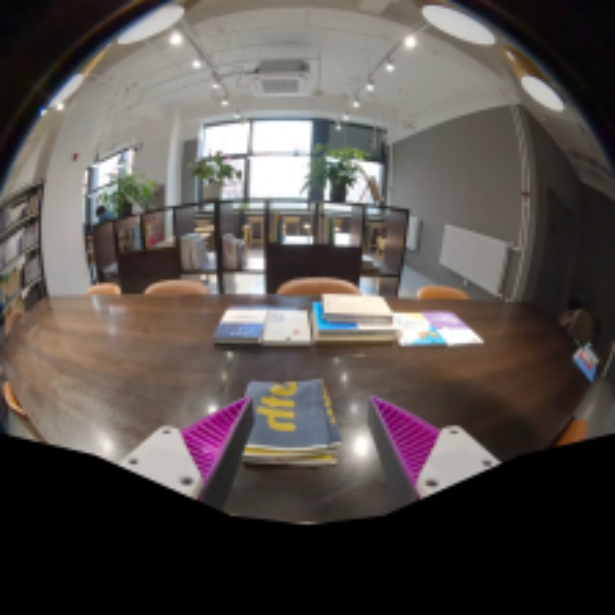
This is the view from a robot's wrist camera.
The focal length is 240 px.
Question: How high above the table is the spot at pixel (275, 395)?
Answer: Its height is 4.8 centimetres.

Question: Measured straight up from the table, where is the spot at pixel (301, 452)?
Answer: Its height is 2.0 centimetres.

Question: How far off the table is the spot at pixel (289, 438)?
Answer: Its height is 3.0 centimetres.

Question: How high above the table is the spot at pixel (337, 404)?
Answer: It's 0.0 centimetres up.

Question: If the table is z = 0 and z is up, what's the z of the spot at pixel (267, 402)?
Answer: It's 4.4 centimetres up.

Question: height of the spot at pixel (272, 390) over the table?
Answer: It's 4.8 centimetres up.

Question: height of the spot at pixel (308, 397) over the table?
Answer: It's 4.2 centimetres up.

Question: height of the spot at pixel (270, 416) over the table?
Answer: It's 4.0 centimetres up.

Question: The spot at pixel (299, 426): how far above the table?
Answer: It's 3.2 centimetres up.

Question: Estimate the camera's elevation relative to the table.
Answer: It's 41.1 centimetres up.

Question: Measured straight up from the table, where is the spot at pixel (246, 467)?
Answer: Its height is 0.0 centimetres.

